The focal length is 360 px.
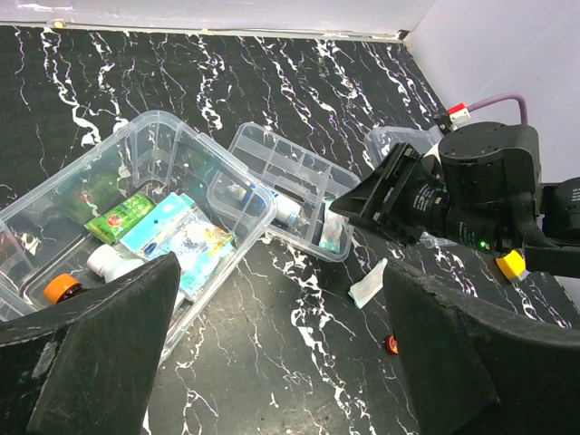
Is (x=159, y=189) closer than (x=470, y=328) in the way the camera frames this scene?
No

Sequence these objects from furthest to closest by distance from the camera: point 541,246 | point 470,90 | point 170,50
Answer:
point 470,90 > point 170,50 > point 541,246

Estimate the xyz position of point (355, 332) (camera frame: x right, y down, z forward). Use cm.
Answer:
(9.4, 14.6, 46.1)

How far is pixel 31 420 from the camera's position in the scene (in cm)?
6.7

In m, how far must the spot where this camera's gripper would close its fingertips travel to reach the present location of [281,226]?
0.34

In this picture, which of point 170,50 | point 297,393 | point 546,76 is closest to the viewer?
point 297,393

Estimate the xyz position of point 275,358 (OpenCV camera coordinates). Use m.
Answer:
(-0.010, 0.160, 0.409)

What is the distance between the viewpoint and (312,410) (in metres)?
0.40

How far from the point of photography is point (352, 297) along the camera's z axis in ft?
1.57

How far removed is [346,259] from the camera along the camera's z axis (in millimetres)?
506

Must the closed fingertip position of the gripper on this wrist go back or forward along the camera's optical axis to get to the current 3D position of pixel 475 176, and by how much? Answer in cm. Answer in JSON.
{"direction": "forward", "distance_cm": 13.9}

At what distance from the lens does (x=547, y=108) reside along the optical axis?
2.162 ft

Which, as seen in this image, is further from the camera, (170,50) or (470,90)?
(470,90)

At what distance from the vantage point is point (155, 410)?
0.34 m

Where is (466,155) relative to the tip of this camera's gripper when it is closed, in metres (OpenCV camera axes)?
(0.150, -0.071, 0.136)

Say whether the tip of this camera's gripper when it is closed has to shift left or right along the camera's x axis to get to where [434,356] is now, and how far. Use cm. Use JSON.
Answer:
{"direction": "right", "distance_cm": 4.4}

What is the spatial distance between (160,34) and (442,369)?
63.3 centimetres

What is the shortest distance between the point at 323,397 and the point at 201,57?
534 mm

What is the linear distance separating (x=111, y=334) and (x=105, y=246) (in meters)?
0.31

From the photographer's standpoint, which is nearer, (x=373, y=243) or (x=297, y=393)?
(x=297, y=393)

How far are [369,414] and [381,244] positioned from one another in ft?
0.77

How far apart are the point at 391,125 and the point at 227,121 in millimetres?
327

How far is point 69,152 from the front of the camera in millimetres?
428

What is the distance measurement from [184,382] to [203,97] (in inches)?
15.72

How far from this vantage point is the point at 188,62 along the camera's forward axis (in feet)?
1.85

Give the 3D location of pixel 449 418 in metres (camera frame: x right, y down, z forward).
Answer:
(0.042, 0.050, 0.089)

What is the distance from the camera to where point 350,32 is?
0.78 metres
